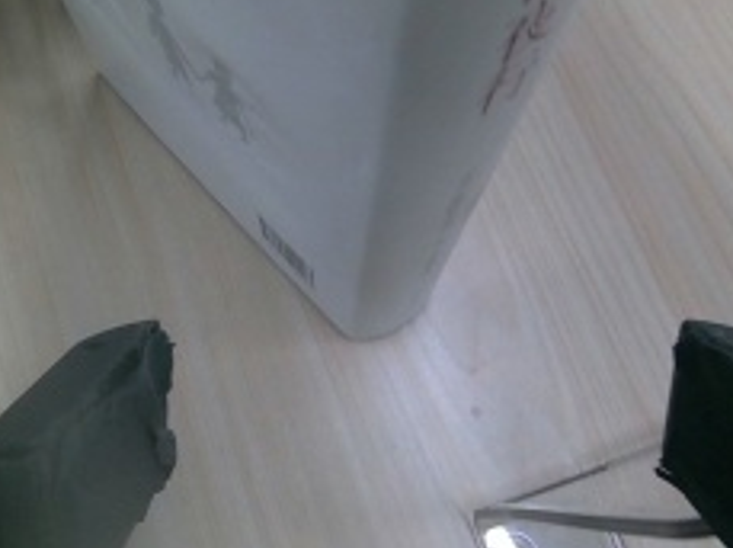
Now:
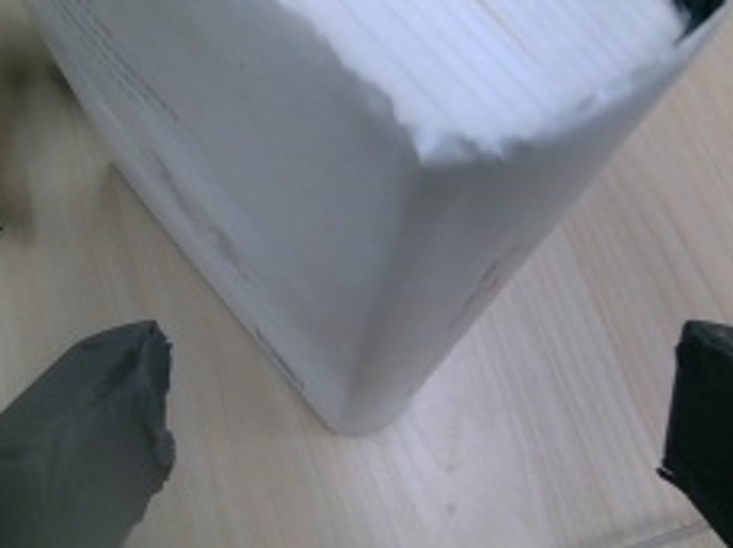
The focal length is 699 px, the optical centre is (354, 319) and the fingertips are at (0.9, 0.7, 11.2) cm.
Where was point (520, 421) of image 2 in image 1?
[544, 319]
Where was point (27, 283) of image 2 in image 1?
[18, 204]
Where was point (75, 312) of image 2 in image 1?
[74, 249]
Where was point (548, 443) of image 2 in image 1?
[576, 342]
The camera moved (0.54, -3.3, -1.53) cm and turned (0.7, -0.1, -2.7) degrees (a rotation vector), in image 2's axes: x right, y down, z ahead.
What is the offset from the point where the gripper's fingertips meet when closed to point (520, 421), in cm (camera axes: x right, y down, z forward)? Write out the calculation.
In image 1: (544, 319)
Lens distortion: small
With the camera's turn undone = (544, 319) rotated by (-0.7, 0.1, 2.7) degrees = (545, 337)
Shift in y = 337 - 421 = -84 px
Pixels from centre = 337 - 319 = 18 px
Depth = (focal length · move down - pixels from centre · move ahead) / shift = (699 · (-3.3) - 18 · (-1.53)) / (-84) = (-2306.7 - (-27.54)) / (-84) = -2279.16 / (-84) = 27.1 cm
Right of the camera = (x - centre x) · depth / focal length = (520 - 354) · 27.1 / 699 = 6.4 cm
Down from the camera = (y - centre y) · depth / focal length = (421 - 319) · 27.1 / 699 = 4.0 cm
From the fingertips = (right, down, depth) - fingertips = (6.4, 4.0, 27.1) - (0.9, 0.7, 11.2) = (5.5, 3.3, 15.9) cm
Is that point where the fingertips would close? no
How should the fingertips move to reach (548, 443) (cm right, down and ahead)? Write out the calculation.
In image 1: (576, 342)
Lens distortion: small
With the camera's turn undone = (576, 342) rotated by (-0.7, 0.1, 2.7) degrees = (576, 361)
Shift in y = 361 - 443 = -82 px
Pixels from centre = 361 - 319 = 42 px
Depth = (focal length · move down - pixels from centre · move ahead) / shift = (699 · (-3.3) - 42 · (-1.53)) / (-82) = (-2306.7 - (-64.26)) / (-82) = -2242.44 / (-82) = 27.3 cm
Right of the camera = (x - centre x) · depth / focal length = (548 - 354) · 27.3 / 699 = 7.6 cm
Down from the camera = (y - centre y) · depth / focal length = (443 - 319) · 27.3 / 699 = 4.8 cm
From the fingertips = (right, down, depth) - fingertips = (7.6, 4.8, 27.3) - (0.9, 0.7, 11.2) = (6.7, 4.1, 16.1) cm
Is that point where the fingertips would close? no
